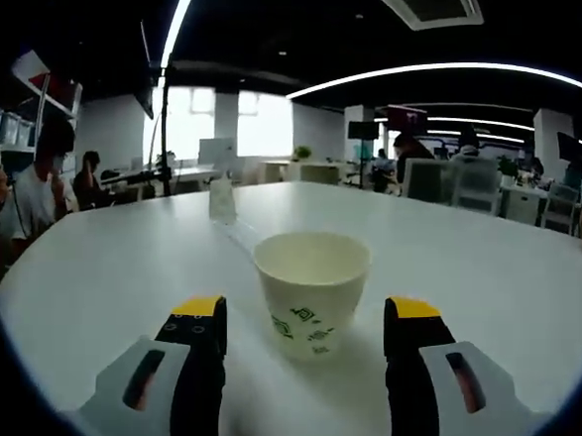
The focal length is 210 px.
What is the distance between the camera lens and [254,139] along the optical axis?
5.27m

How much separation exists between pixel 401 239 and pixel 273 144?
5.72 m

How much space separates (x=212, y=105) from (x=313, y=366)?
215.59 inches

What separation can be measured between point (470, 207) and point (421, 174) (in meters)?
0.75

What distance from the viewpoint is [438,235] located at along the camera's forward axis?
0.34 m

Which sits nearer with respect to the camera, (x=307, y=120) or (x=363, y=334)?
(x=363, y=334)

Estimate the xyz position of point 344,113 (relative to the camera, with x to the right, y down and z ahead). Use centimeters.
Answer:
(186.7, -367.7, 657.1)

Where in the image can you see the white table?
[489, 272]

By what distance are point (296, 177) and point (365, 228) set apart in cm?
367.6

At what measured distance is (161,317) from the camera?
0.16 meters

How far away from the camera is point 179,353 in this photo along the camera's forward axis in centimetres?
6.5

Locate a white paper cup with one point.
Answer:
[311,283]

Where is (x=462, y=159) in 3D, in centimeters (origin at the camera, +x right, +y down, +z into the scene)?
(149.8, -49.6, 132.8)

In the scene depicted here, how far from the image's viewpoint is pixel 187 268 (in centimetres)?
25.7

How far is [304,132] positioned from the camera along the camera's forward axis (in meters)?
6.02

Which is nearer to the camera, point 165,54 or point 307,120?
point 165,54

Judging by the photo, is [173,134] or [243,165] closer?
[173,134]

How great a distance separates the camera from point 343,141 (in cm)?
687.4

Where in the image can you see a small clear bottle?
[222,200]

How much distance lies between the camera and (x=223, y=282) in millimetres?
230
